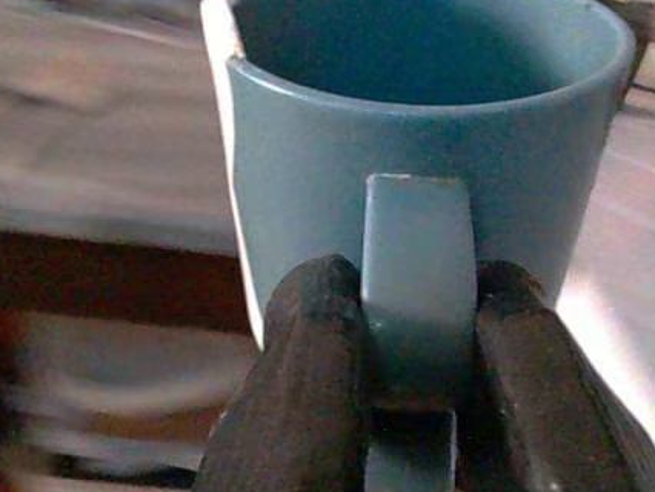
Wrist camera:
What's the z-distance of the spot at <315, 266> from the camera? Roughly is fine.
9 centimetres

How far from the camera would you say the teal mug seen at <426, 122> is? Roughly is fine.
9 centimetres

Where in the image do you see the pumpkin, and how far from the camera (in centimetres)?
no pumpkin in view

